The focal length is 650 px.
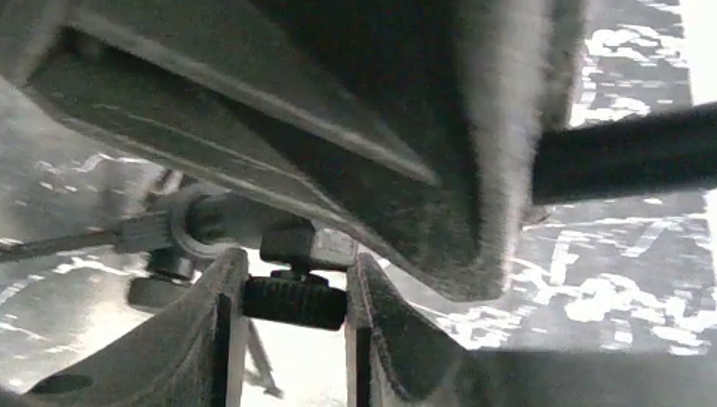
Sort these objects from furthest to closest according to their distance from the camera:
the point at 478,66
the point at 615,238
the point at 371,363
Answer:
the point at 615,238
the point at 371,363
the point at 478,66

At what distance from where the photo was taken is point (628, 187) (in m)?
0.080

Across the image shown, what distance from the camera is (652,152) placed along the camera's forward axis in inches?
2.98

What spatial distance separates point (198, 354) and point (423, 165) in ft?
0.126

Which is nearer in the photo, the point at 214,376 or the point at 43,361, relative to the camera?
the point at 214,376

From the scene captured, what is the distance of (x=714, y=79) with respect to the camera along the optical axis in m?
0.563

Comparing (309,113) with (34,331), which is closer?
(309,113)

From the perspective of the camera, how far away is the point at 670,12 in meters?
0.546

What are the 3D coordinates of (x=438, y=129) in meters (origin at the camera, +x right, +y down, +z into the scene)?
(0.009, -0.009, 0.076)

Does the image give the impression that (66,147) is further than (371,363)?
Yes

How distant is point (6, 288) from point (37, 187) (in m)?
0.040

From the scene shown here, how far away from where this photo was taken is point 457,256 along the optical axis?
0.329ft

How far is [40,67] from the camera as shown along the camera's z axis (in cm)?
7.3

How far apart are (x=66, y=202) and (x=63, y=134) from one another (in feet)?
0.090

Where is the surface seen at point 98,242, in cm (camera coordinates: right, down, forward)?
(-10.5, 1.6, 25.4)

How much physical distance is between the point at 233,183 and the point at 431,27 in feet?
0.139

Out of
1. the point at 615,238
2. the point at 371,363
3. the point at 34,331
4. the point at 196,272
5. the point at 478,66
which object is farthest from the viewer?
the point at 615,238

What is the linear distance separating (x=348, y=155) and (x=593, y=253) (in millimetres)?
394

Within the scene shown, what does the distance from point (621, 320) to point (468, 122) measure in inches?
17.06

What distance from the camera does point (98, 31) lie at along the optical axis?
6.3 centimetres

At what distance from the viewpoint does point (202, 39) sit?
2.63 inches

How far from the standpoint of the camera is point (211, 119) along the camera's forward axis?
0.089 m

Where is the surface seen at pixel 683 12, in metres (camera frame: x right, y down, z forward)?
(0.280, -0.165, 0.560)
